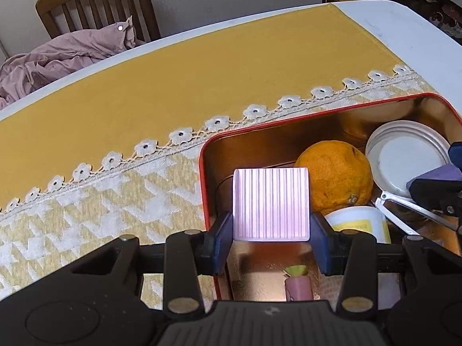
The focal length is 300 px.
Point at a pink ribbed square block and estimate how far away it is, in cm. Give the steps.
Position in the image: (270, 198)
Edge pixels: (232, 204), (309, 204)
Size in pixels = 309 - 232 = 77 px
Physical size ≈ 4.1 cm
Depth = focal length · physical size / size in pixels = 300 · 4.1 / 77 = 16.0 cm
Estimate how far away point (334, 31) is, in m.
0.36
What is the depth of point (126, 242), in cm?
8.7
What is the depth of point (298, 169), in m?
0.16
